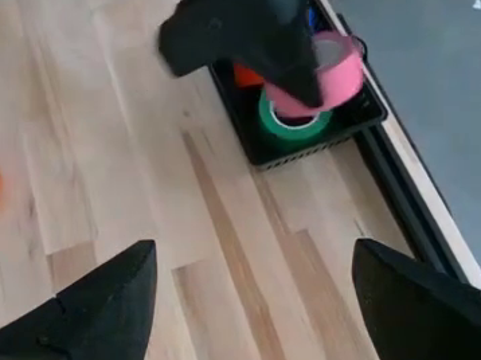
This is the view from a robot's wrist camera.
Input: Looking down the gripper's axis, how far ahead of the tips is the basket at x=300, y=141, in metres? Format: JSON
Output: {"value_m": 0.246}
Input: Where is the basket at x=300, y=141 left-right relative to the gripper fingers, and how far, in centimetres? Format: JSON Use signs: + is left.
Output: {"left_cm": -5.5}
